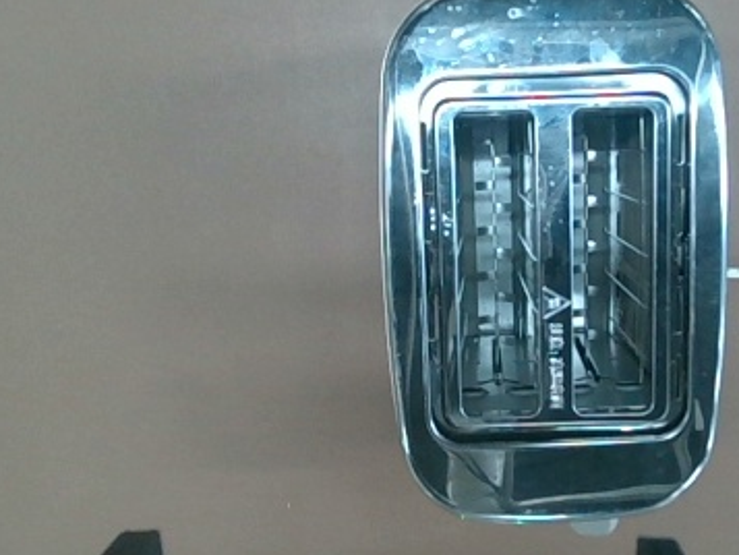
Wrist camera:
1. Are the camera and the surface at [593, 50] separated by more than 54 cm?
No
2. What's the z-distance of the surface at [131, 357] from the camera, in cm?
58.0 cm
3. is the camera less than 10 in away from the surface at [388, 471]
No
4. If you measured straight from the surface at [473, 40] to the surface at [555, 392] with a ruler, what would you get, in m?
0.162 m
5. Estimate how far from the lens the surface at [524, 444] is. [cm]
36.6 cm
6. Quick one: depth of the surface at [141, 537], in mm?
160 mm
